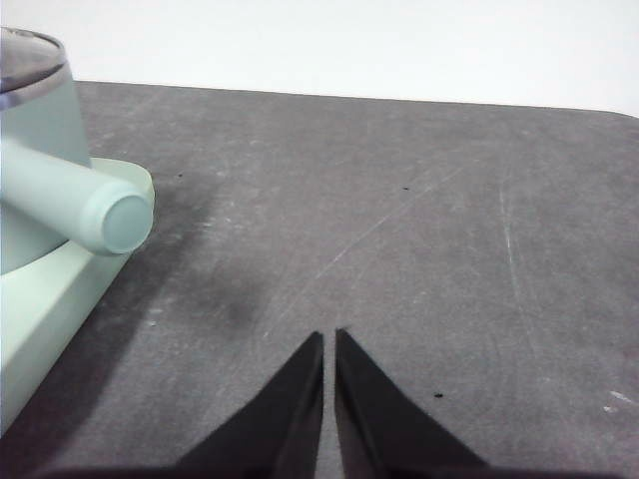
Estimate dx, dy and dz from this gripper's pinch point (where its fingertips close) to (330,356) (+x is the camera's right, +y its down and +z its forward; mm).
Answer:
(1, 41, 146)

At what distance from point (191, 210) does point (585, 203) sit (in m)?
0.378

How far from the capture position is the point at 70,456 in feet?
0.687

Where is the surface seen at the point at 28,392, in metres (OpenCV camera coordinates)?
(-0.137, 0.071, 0.206)

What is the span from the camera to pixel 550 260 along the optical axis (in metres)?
0.360

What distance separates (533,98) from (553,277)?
0.446m

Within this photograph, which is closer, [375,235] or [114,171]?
[114,171]

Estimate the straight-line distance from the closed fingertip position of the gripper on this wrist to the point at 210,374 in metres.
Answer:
0.154

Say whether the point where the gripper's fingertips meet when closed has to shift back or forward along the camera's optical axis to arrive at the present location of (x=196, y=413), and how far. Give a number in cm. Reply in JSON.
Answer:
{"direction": "forward", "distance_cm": 10.9}

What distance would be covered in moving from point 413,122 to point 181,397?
48.6 cm

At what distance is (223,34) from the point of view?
65.1 centimetres

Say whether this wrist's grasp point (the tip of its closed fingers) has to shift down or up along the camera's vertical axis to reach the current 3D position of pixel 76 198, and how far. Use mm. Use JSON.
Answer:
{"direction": "up", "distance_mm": 45}

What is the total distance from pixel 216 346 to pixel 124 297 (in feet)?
0.259

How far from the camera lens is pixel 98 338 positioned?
270 millimetres

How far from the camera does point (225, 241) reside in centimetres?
35.8

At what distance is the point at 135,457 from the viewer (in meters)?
0.212

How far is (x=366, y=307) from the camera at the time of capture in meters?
0.305

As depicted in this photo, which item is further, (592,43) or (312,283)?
(592,43)

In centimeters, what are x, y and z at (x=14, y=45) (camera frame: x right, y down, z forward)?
(-18.2, -11.2, 26.1)

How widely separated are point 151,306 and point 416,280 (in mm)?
185

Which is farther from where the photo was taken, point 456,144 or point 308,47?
point 308,47

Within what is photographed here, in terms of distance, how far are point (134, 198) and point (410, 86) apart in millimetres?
582

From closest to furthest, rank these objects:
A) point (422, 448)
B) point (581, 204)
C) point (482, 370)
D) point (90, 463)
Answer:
point (422, 448) → point (90, 463) → point (482, 370) → point (581, 204)

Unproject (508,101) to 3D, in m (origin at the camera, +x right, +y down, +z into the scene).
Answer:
(0.277, -0.210, 0.691)

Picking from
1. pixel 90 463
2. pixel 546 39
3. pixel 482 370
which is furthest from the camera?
pixel 546 39

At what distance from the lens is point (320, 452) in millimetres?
219

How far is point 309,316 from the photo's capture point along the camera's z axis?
0.295 metres
